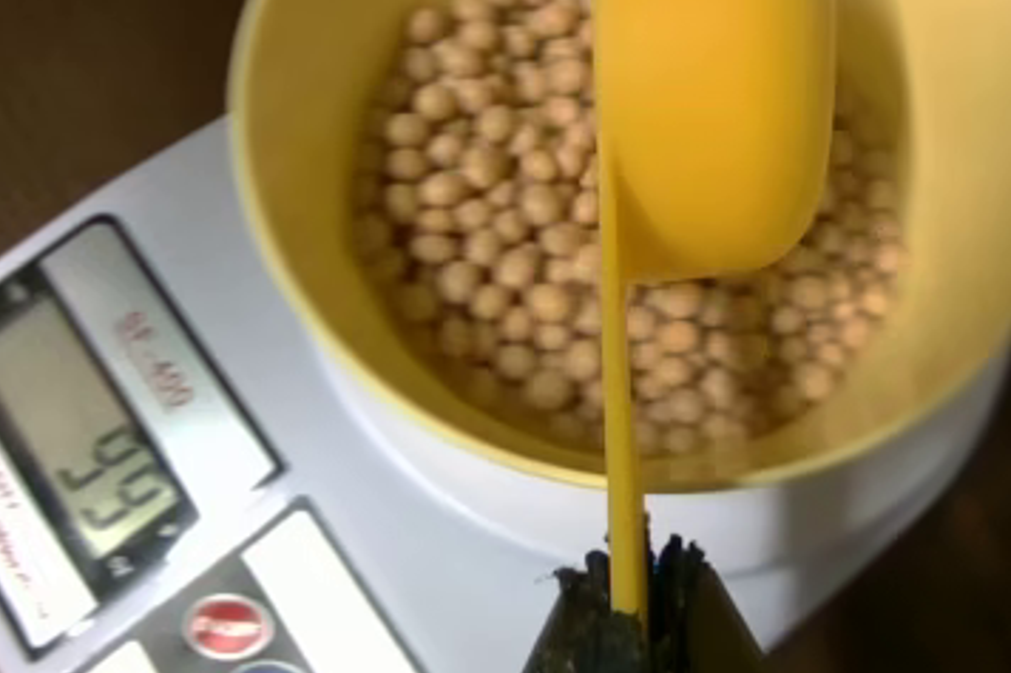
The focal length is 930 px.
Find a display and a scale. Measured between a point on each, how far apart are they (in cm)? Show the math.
Display: at (103, 469), depth ≈ 17.1 cm
Scale: at (248, 575), depth ≈ 16.5 cm
Gap across the image ≈ 3.5 cm
Depth gap = 17.1 − 16.5 = 0.6 cm
Straight-line distance = √(gap across the image² + depth gap²) = √(3.5² + 0.6²) = 3.6 cm
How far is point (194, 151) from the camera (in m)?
0.19
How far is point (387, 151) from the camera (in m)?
0.16
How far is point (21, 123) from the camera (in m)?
0.21
